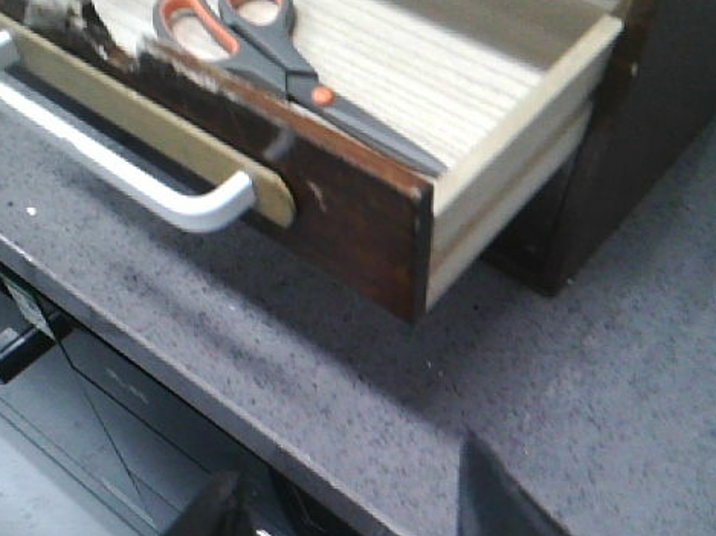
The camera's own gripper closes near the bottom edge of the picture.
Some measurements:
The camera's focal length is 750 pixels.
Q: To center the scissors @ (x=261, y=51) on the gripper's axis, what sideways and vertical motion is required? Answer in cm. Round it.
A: It's 5 cm to the left and 6 cm up in the gripper's frame.
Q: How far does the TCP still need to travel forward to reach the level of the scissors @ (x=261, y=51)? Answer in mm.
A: About 319 mm, forward only.
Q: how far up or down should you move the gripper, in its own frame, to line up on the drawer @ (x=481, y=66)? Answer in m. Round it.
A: The gripper's vertical error to the drawer @ (x=481, y=66), expressed in its own frame, is 0.06 m up.
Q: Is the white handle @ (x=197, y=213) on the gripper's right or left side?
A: My answer: left.
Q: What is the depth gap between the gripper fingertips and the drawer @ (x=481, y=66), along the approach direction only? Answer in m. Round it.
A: About 0.31 m along the axis.
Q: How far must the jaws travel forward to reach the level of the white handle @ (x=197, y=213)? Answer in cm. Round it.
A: Around 19 cm forward.
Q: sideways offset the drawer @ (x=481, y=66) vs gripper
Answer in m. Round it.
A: 0.07 m to the right, more or less.
